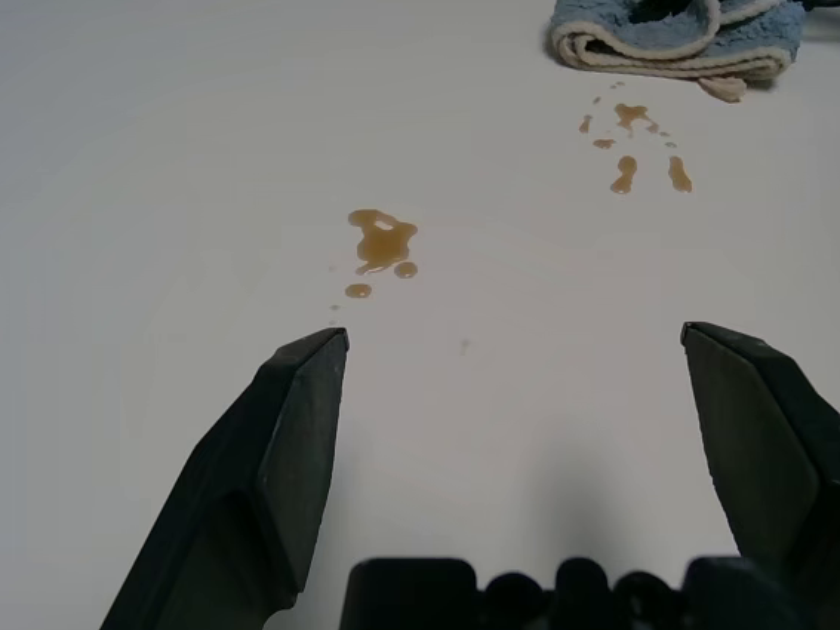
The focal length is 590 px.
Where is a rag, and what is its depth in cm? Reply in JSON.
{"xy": [735, 34], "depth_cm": 37.2}
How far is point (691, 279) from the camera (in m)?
0.251
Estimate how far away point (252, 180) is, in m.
0.288
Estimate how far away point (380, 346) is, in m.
0.219
